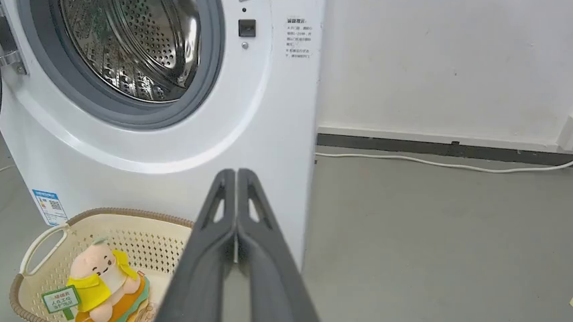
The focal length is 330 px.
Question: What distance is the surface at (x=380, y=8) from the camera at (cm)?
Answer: 86.5

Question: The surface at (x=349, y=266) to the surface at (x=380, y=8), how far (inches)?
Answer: 24.7

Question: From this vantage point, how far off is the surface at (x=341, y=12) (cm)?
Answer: 87.8

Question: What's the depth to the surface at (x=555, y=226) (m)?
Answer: 0.838

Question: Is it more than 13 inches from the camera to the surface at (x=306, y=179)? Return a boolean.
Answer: true

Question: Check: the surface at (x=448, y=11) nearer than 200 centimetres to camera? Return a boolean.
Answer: true

